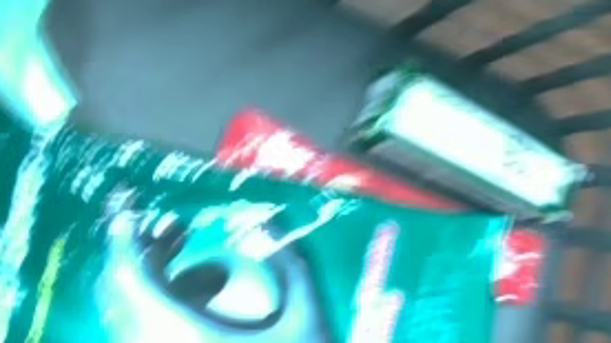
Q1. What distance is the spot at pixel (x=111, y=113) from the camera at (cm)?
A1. 28.2 centimeters

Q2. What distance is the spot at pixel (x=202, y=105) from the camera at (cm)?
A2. 29.0 centimeters

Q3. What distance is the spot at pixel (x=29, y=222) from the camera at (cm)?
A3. 25.8 centimeters

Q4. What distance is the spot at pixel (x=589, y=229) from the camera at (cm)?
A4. 31.4 centimeters

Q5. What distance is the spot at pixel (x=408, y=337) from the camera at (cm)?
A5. 29.8 centimeters

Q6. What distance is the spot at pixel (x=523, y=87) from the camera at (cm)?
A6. 32.1 centimeters

